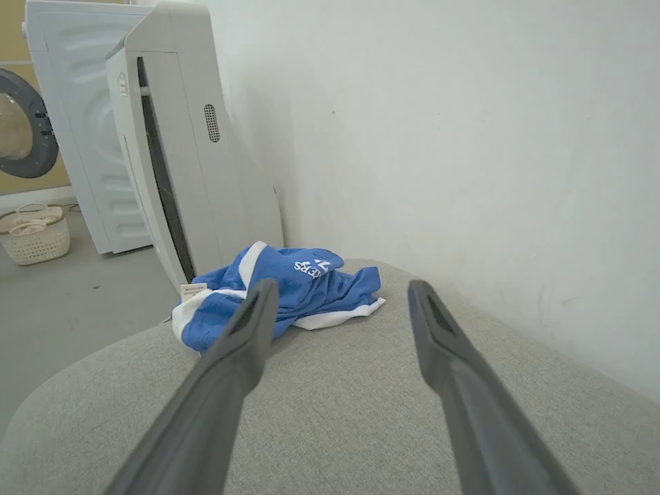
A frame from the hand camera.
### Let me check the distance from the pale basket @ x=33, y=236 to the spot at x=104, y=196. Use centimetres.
31.7 centimetres

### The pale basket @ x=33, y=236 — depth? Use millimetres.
1312 millimetres

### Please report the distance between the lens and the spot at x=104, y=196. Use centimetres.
131.3 centimetres

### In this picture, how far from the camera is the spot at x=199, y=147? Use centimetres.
81.8 centimetres

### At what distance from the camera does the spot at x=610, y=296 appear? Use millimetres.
408 millimetres

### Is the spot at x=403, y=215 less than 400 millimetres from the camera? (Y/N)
N

